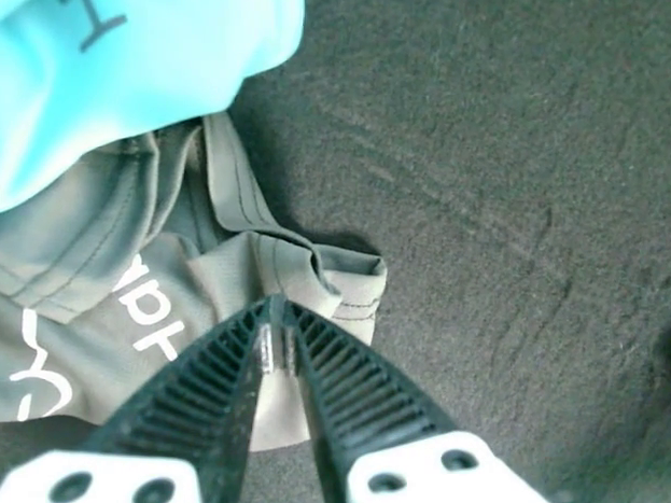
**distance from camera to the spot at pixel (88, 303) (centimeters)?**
about 14.9 centimeters

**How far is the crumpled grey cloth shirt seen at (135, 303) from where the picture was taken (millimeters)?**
about 164 millimeters

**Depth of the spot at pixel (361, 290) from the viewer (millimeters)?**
about 204 millimeters

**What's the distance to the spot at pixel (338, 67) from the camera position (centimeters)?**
about 19.4 centimeters

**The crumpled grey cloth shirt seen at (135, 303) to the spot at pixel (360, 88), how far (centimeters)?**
about 11.9 centimeters

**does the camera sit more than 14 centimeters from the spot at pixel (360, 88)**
yes

